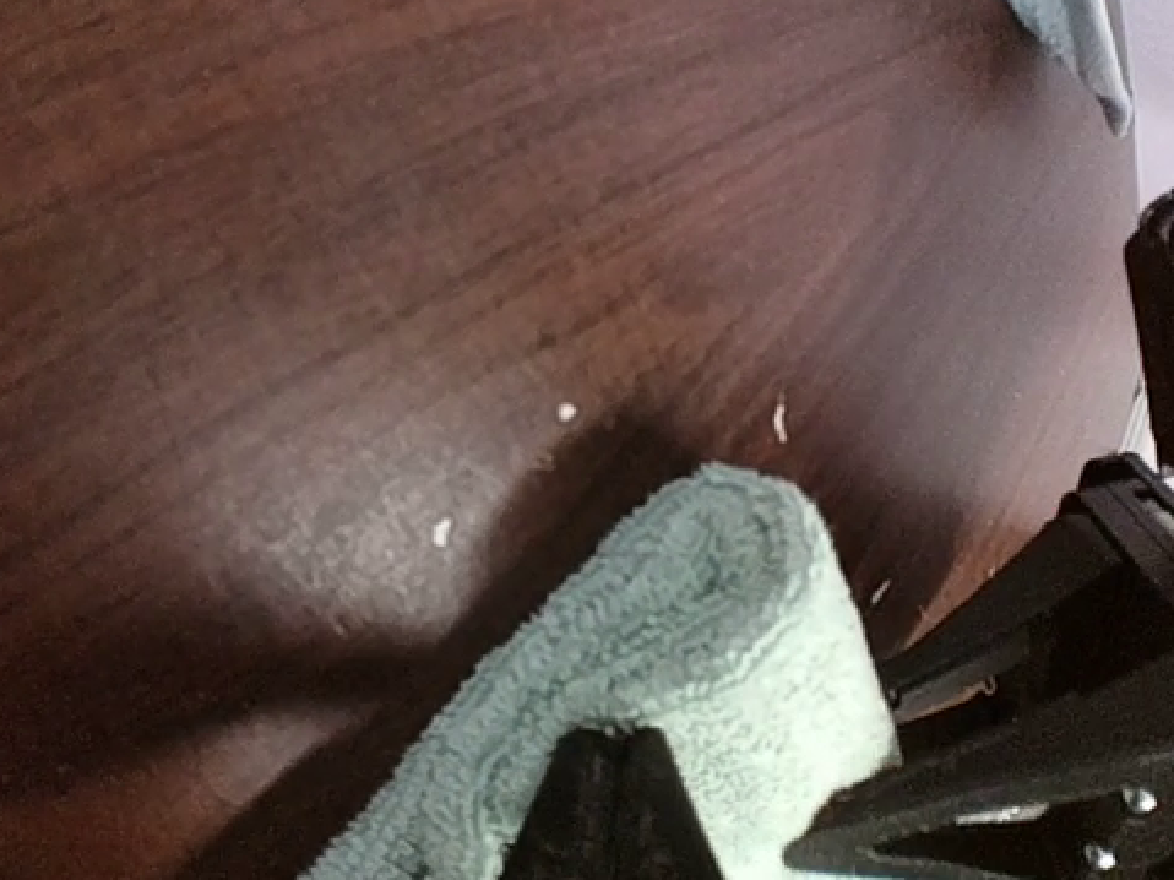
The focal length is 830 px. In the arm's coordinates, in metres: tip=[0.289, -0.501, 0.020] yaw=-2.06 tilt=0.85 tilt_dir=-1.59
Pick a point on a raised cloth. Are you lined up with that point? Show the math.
Raised cloth: pixel (704, 618)
Where the gripper would land if lowered vertically: (541, 726)
Gap right in the image ≈ 0.012 m
Gap up in the image ≈ 0.018 m
Image right, in the arm's axes = (cos(yaw), sin(yaw)) = (cos(-2.06), sin(-2.06)) = (-0.470, -0.883)
Image up, in the arm's axes = (-sin(yaw), cos(yaw)) = (0.883, -0.470)
Move = gap right × image right + gap up × image up = 0.012 × (-0.470, -0.883) + 0.018 × (0.883, -0.470) = (0.010, -0.019) m
Goal = tip + move = (0.289, -0.501) + (0.010, -0.019) = (0.299, -0.520) m
Length of the move = √(0.010² + (-0.019)²) = 0.021 m
Lined up (within 0.02 m)? 0.021 ≥ 0.02, so no
